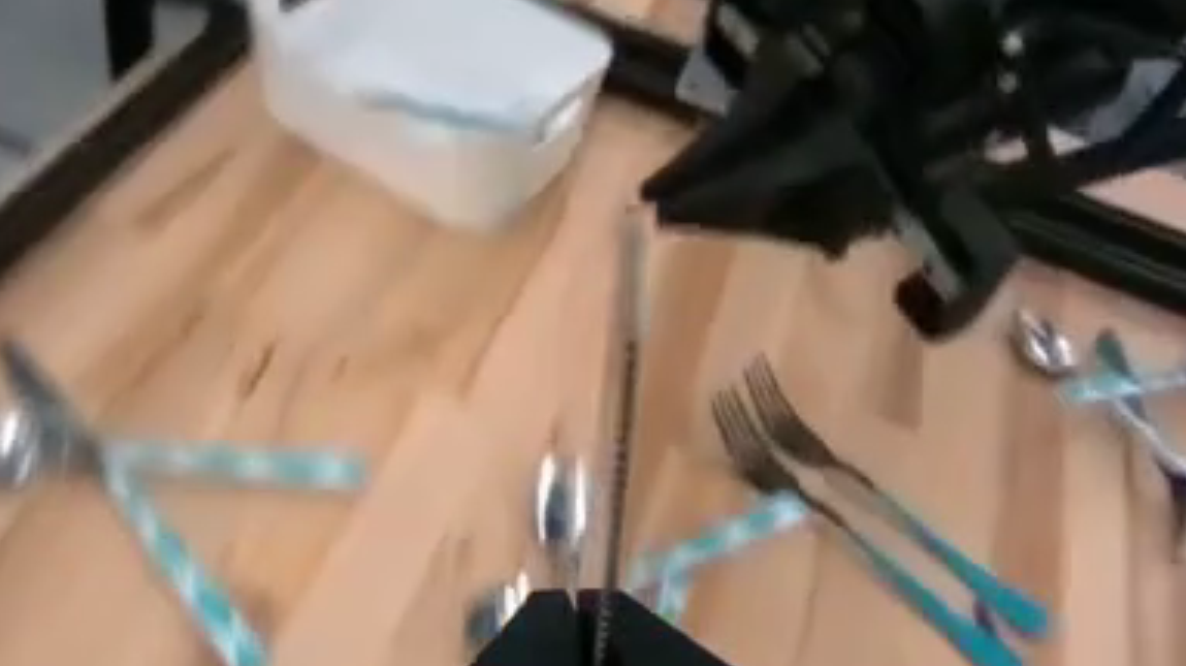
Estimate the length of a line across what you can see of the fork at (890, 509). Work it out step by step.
True span ≈ 19.8 cm
Edge pixels: (746, 380), (1033, 636)
Span in the image = sqrt((1033 - 746)^2 + (636 - 380)^2) = 385 px
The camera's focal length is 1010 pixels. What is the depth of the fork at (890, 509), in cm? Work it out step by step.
Distance = focal length * true span / span in the image = 1010 * 19.8 / 385 = 51.9 cm
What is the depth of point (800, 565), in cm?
50.6
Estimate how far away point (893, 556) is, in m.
0.519
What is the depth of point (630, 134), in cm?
69.8
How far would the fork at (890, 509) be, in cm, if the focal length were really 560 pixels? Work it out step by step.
Distance = focal length * true span / span in the image = 560 * 19.8 / 385 = 28.8 cm
